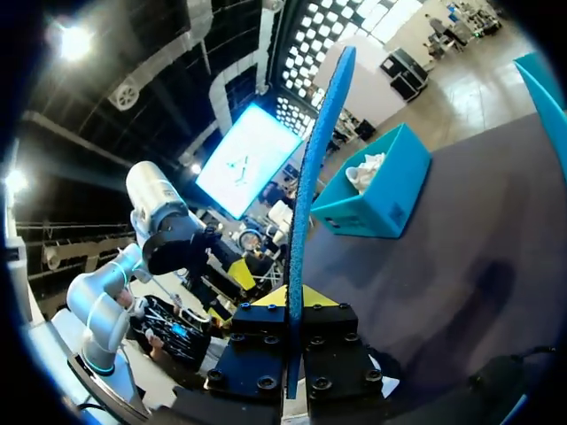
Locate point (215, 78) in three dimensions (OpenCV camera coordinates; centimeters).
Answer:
(-237.3, -413.3, 399.6)

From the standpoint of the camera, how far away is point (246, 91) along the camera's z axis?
207.69 inches

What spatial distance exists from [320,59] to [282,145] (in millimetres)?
5090

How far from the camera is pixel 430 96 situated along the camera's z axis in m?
2.73

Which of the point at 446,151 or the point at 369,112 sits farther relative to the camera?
the point at 369,112

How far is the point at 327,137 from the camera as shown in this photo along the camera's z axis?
67 millimetres

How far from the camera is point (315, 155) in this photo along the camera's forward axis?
2.76 inches

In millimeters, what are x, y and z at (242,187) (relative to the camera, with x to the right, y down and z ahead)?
(-523, -299, 1756)

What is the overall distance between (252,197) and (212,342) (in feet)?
4.55

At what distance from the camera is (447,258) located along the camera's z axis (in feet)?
0.76

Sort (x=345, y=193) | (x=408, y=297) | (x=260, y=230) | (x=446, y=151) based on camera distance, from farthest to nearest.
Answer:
(x=260, y=230)
(x=345, y=193)
(x=446, y=151)
(x=408, y=297)

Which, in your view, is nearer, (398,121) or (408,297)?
(408,297)

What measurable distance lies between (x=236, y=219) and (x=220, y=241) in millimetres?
1683

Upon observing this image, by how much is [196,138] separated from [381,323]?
663.3 centimetres

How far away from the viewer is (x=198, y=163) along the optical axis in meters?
5.85

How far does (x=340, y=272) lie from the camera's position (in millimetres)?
502

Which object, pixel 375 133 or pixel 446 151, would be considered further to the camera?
pixel 375 133

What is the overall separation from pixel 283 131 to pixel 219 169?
2.389 ft

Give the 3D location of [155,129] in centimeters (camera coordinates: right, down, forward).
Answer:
(-395.9, -248.7, 370.9)

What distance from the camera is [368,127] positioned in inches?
196.19

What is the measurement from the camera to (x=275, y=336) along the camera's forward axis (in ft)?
0.22

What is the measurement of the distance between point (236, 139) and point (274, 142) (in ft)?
1.24

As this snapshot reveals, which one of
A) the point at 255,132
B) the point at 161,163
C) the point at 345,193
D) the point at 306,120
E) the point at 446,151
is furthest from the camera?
the point at 306,120
